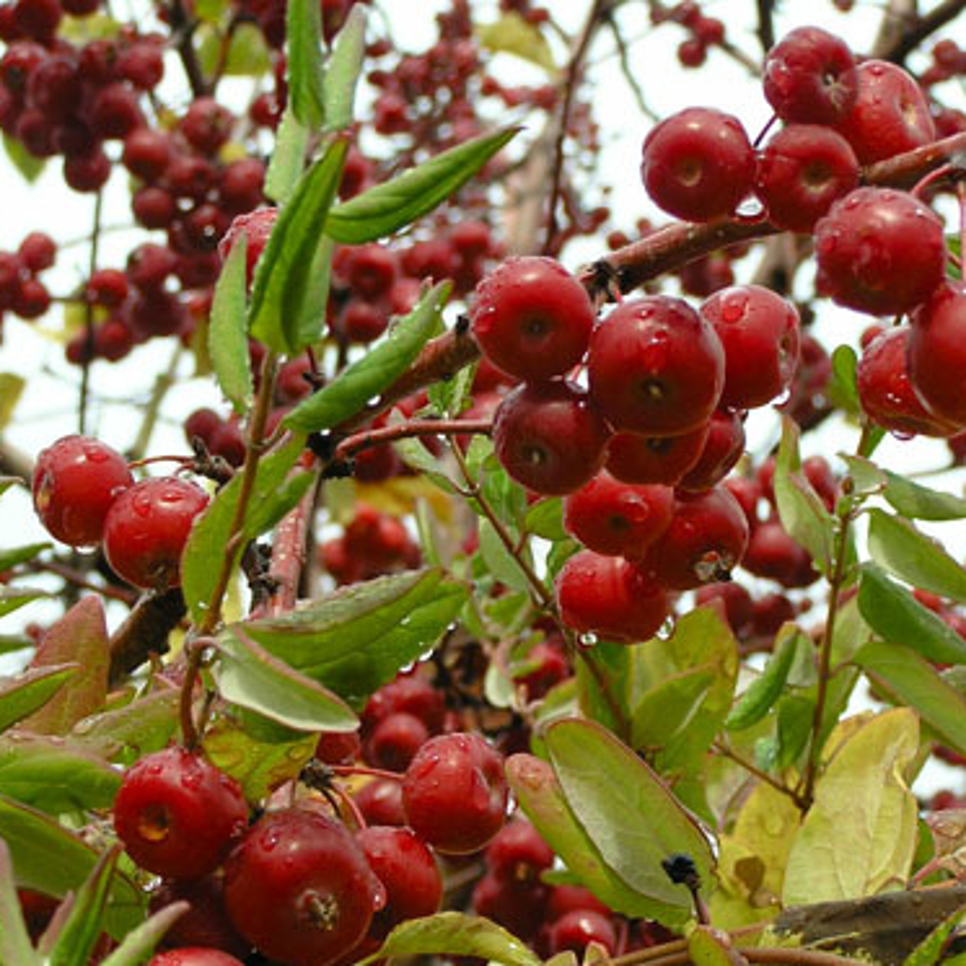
Measured along its longest side, the cluster of red berries @ (115, 508) is about 1.7 centimetres.
The real width of the red fruit @ (301, 889) is roughly 1.3 centimetres.
The red fruit @ (301, 889) is at a depth of 20.3 centimetres.
